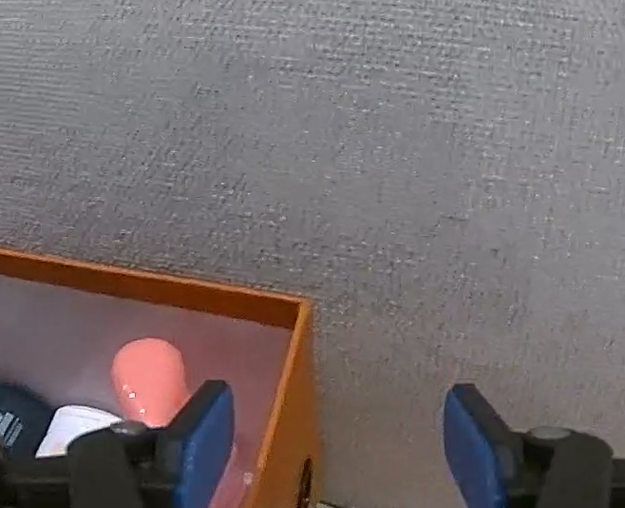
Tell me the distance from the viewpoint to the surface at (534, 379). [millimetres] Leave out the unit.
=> 257
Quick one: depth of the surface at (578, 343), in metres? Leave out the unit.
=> 0.248
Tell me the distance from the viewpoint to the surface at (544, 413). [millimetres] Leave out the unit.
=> 261
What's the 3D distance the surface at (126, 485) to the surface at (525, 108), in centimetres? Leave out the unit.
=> 18.2
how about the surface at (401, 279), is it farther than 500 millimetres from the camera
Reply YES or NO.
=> NO
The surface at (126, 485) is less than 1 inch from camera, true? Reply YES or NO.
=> NO
